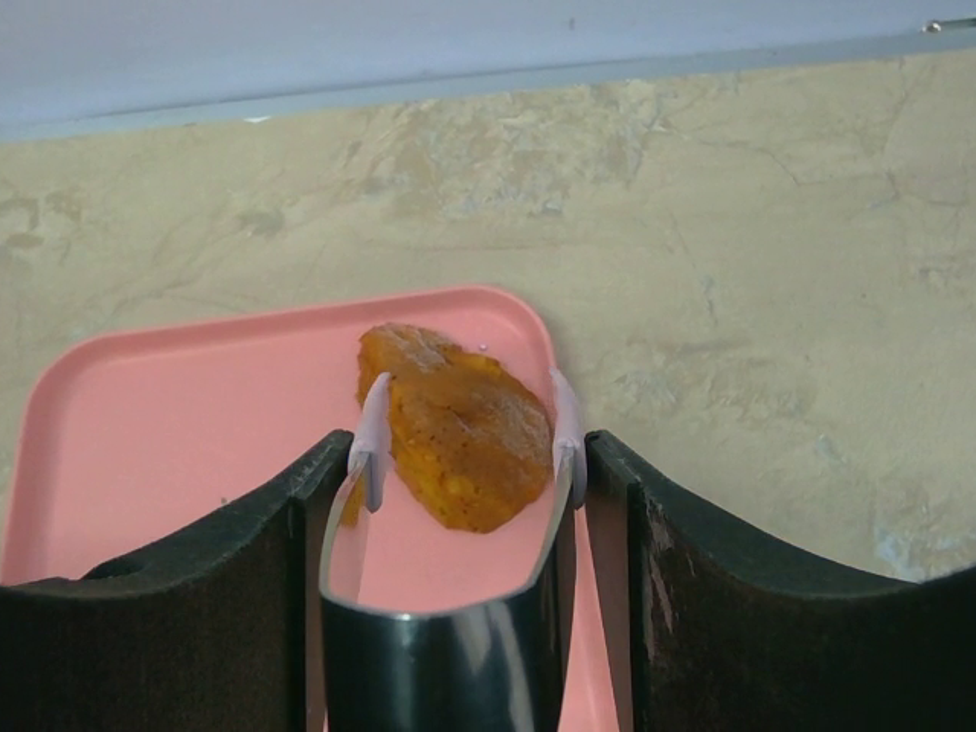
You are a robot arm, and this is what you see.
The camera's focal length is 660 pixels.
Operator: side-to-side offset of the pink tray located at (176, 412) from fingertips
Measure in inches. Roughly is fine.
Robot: left by 5
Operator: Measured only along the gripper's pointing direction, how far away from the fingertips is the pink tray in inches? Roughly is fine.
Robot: 3
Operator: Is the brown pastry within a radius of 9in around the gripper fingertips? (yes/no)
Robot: yes
